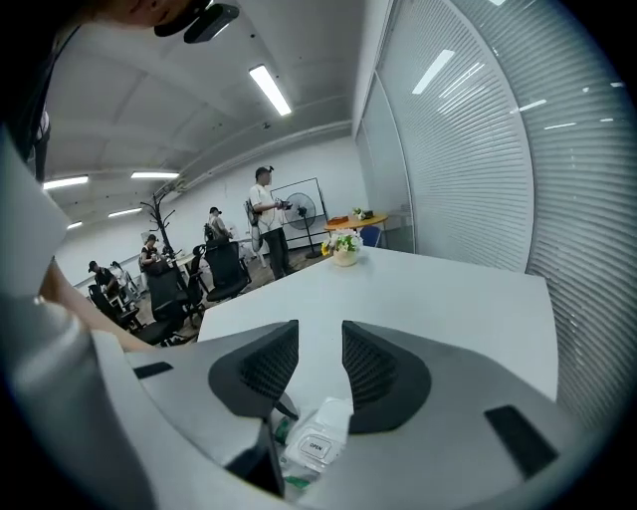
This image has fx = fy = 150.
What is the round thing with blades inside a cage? It is an electric fan.
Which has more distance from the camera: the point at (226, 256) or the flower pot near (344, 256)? the point at (226, 256)
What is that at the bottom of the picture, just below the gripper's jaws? It is a clear and white plastic packet with a label and some green on it.
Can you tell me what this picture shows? It shows a fisheye view of an office-like room, with a gripper's dark jaws over a white table and several people standing or sitting among black chairs in the background.
